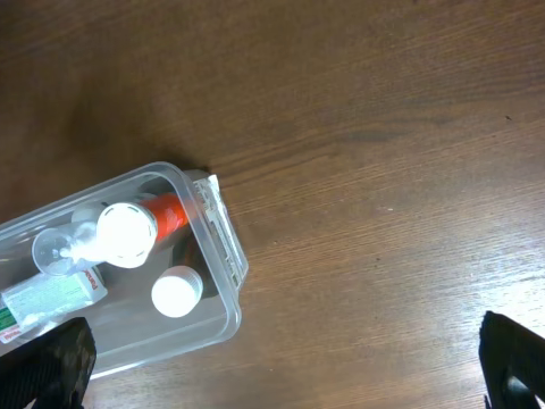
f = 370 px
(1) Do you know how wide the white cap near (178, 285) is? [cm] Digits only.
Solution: 3.5
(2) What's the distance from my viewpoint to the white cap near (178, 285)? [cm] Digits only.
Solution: 23.9
